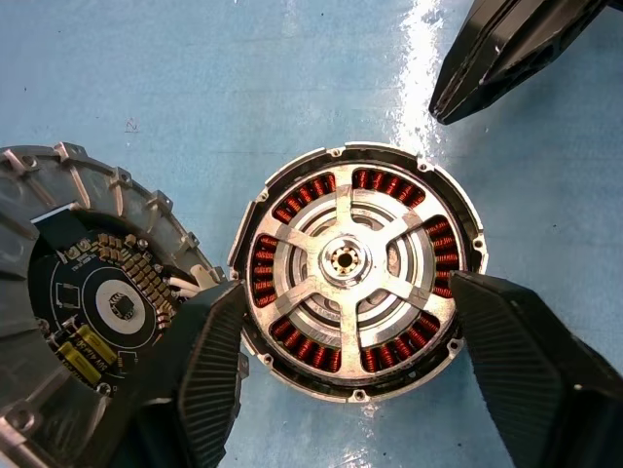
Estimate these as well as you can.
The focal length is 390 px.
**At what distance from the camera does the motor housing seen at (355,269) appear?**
13.3 centimetres.

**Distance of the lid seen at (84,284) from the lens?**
9.3 centimetres.

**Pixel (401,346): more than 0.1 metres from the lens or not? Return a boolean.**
True

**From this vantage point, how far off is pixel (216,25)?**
23.0 centimetres.

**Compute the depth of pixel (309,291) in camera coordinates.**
13.7 centimetres.

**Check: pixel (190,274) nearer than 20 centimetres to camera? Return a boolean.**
True

